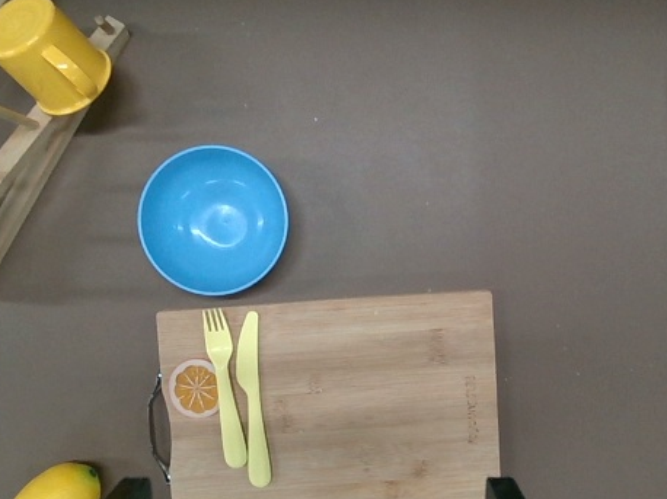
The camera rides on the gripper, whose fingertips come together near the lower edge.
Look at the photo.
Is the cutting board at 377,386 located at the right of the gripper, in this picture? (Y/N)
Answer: Y
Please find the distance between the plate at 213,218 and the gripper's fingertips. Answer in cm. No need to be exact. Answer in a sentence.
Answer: The distance separating the plate at 213,218 from the fingertips is 42 cm.
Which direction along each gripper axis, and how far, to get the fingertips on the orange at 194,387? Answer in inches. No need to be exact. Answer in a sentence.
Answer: Using the gripper's own axes, the move from the fingertips to the orange at 194,387 is 6 in left, 3 in down and 15 in forward.
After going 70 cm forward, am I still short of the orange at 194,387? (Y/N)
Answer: N
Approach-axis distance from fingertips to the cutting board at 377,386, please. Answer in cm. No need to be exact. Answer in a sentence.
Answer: Moving straight along its axis, the tool tip reaches the level of the cutting board at 377,386 after 39 cm.
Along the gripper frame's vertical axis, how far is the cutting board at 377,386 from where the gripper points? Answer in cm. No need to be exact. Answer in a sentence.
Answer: For the arm to point straight at the cutting board at 377,386, its up/down shift in the tool frame is 8 cm down.
